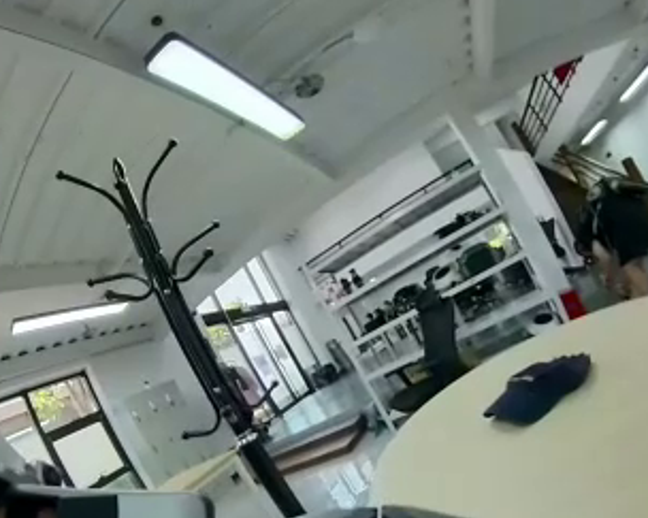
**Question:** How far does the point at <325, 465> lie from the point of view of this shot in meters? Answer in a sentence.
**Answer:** The point at <325, 465> sits about 2.91 m away.

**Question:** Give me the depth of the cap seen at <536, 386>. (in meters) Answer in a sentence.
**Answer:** I'd say 0.50 m.

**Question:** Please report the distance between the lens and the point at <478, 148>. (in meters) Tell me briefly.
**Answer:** Around 2.98 m.

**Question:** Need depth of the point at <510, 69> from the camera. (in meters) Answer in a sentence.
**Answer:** It's roughly 2.97 m from the lens.

